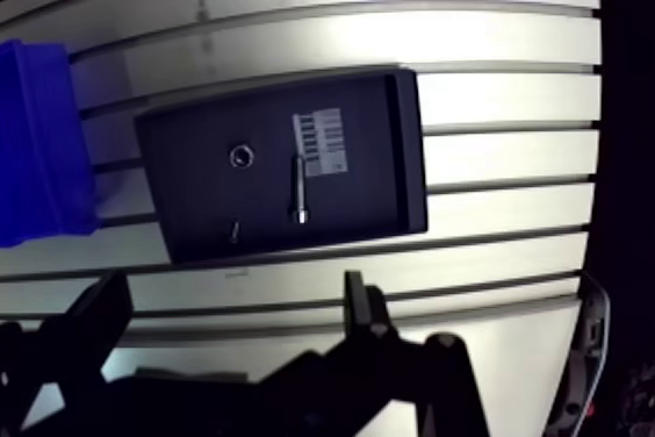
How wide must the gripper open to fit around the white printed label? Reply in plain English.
Close to 0.035 metres.
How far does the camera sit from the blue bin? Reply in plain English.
About 0.326 metres from the camera.
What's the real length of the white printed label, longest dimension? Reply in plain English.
Approximately 0.050 metres.
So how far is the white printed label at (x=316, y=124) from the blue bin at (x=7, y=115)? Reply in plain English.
0.283 metres or so.
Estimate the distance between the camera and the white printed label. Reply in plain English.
0.331 metres from the camera.
